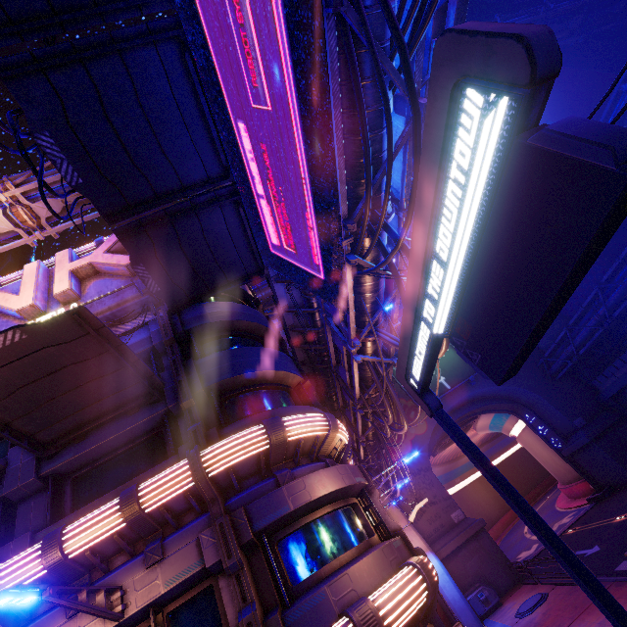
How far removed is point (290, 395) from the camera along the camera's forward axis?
1302 centimetres

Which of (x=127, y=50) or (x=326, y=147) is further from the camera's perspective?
(x=127, y=50)

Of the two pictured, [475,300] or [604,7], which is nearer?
[475,300]

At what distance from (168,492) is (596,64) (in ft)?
150

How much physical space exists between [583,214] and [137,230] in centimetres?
1111

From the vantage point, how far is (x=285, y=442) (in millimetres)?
9164

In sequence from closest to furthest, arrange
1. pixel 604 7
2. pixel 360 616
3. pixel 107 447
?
1. pixel 360 616
2. pixel 107 447
3. pixel 604 7

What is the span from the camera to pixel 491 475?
4.87 metres

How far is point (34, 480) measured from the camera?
9.42 m

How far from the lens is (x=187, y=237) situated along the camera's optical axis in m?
11.2

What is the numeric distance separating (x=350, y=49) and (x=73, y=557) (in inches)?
487

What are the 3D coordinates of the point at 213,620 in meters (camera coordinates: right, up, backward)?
(-2.37, -7.26, -7.41)

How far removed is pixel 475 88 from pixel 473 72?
0.36ft

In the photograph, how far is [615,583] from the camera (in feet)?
42.9

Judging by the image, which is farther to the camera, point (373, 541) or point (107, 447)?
point (107, 447)

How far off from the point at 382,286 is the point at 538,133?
28.3 ft

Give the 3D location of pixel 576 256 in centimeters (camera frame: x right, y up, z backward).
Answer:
(184, 40, -220)

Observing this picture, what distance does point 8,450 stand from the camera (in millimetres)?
10398

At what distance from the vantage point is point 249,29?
5977 mm

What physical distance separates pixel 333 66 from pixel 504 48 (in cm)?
434

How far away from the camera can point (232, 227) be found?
38.4 feet

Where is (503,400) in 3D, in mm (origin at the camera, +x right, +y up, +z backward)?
(19955, -9127, -33000)

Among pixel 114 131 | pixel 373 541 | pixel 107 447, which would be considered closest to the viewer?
pixel 114 131
